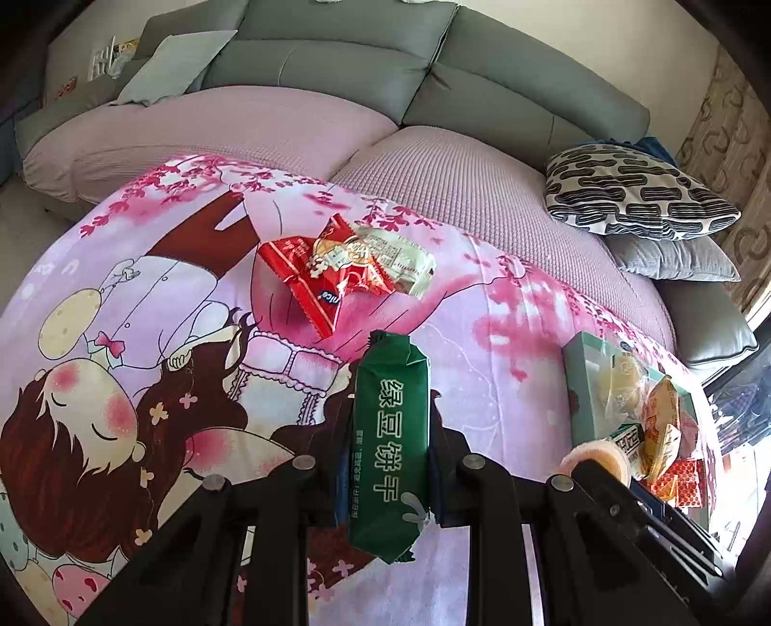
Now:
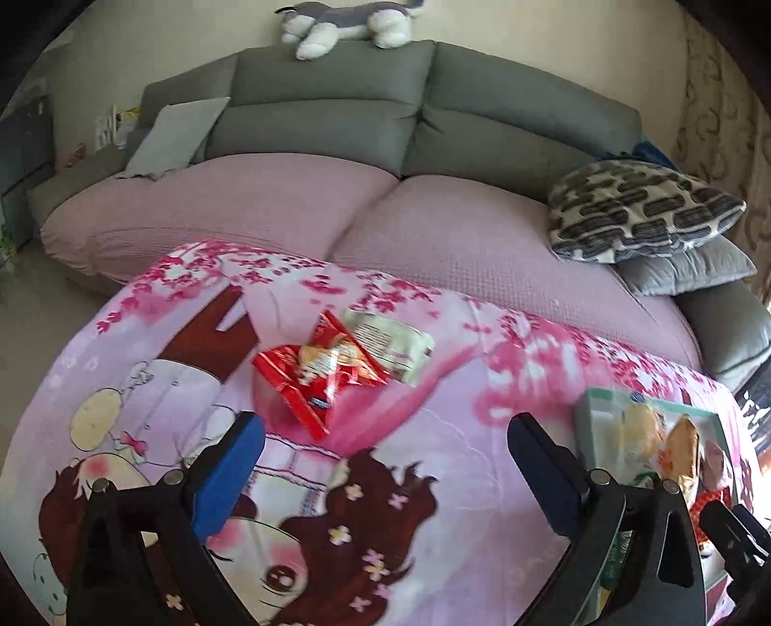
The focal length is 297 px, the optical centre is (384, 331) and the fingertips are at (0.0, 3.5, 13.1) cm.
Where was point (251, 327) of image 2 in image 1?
[252, 228]
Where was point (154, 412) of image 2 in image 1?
[137, 309]
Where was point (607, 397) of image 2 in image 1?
[597, 345]
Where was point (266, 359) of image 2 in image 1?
[275, 249]
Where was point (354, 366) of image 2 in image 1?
[365, 267]
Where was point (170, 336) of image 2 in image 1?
[161, 234]
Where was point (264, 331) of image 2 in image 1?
[265, 233]
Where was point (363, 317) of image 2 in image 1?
[370, 230]
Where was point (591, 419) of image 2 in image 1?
[583, 359]
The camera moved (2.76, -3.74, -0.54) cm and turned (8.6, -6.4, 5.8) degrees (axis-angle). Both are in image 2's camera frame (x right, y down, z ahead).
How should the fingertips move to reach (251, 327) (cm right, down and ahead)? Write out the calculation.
Same point in image 1: (252, 228)
Lens distortion: too large to triangulate
Depth by eye ≈ 24.9 cm
Right of the camera ≈ -12.0 cm
Down from the camera ≈ -0.4 cm
From the fingertips = (right, down, depth) − fingertips = (-12.0, -0.4, 24.9) − (0.0, 3.5, 13.1) = (-12.0, -3.9, 11.8) cm
Between the fingers? no
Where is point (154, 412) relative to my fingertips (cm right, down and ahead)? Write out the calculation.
Same point in image 1: (137, 309)
Lens distortion: too large to triangulate
Depth by eye ≈ 17.1 cm
Right of the camera ≈ -17.7 cm
Down from the camera ≈ 6.2 cm
From the fingertips = (right, down, depth) − fingertips = (-17.7, 6.2, 17.1) − (0.0, 3.5, 13.1) = (-17.7, 2.7, 4.0) cm
Between the fingers? no
